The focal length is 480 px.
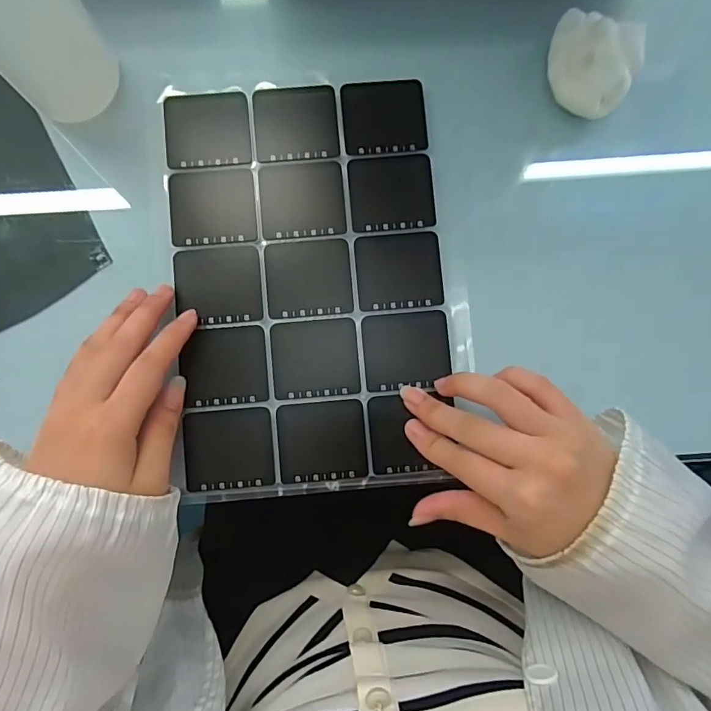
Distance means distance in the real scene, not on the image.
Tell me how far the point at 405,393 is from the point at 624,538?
137mm

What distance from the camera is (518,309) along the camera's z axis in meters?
0.574

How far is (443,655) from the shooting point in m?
0.308

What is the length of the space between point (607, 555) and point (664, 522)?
32 millimetres

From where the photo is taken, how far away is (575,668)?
0.843ft

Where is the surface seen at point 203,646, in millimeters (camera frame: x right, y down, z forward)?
(-115, 219, 346)

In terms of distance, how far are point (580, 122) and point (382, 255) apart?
6.83 inches

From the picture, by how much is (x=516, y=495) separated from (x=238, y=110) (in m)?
0.296

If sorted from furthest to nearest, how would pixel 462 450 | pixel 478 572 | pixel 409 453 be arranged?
pixel 478 572 > pixel 409 453 > pixel 462 450

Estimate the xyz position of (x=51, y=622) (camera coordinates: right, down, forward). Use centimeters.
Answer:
(-14.9, 13.1, 22.4)

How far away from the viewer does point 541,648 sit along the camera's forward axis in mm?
276

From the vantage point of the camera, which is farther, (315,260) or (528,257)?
(528,257)

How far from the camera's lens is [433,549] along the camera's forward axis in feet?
1.460

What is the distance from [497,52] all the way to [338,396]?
0.275 meters

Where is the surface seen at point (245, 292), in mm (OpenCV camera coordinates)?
(-72, -40, 310)

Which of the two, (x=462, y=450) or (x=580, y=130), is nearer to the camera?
(x=462, y=450)

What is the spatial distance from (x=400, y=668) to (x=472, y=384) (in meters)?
0.193

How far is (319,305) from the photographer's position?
0.311 meters

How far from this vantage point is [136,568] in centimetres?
25.5

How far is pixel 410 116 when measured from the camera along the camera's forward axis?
32.6 cm

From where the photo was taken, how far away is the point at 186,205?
0.315 metres

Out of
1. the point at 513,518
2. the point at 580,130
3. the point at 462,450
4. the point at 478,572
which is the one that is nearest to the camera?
the point at 513,518

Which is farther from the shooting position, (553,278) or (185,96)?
(553,278)
